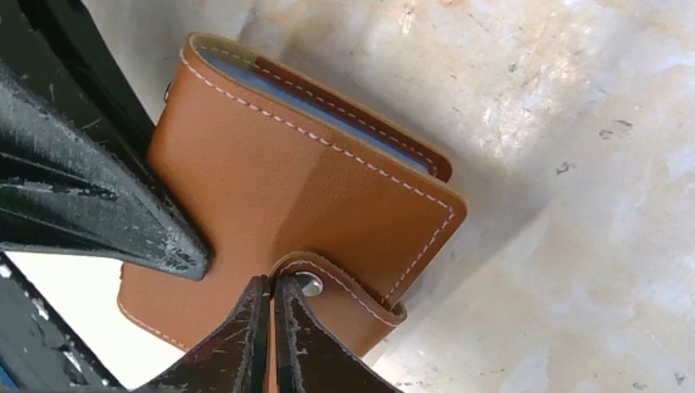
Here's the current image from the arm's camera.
Is the spot at (170,33) or is the spot at (289,322) the farther one from the camera? Answer in JSON.
Answer:
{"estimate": "spot at (170,33)"}
Quick check: how far is the spot at (470,47) from the spot at (397,374) (inches)? Answer in JSON.
Answer:
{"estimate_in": 3.8}
How far from the camera would you say the spot at (657,279) is (inches)? Answer in JSON.
Answer:
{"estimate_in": 5.1}
What's the depth to the spot at (397,374) (inches)? Answer in JSON.
Answer:
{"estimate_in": 6.5}
Is the gap between the camera and the spot at (382,44) smaller than 3.2in? Answer in JSON.
Answer:
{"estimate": false}
